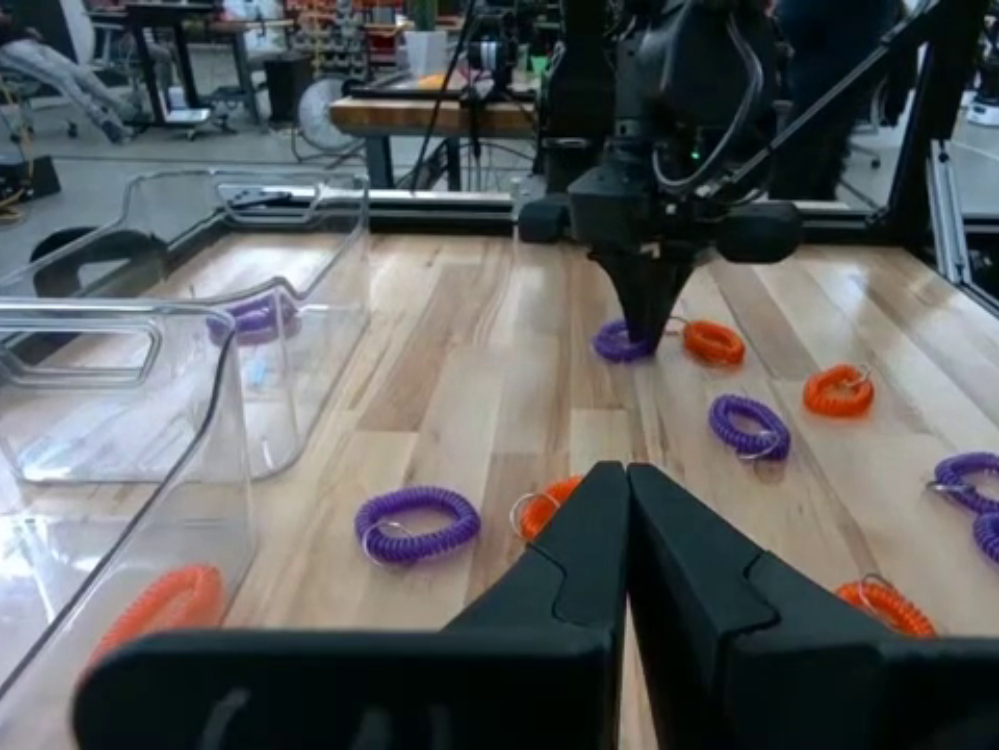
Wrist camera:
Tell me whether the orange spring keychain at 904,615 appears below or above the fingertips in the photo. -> below
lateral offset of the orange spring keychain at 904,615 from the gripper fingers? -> right: 12.0 cm
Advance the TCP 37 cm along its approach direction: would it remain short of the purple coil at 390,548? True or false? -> false
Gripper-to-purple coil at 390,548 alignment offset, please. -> left: 9.1 cm / down: 11.3 cm
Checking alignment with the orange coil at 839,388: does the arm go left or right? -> right
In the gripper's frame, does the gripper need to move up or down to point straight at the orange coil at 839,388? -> down
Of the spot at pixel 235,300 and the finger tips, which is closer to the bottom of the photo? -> the finger tips
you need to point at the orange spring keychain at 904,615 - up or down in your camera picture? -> down
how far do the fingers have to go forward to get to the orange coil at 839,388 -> approximately 31.0 cm
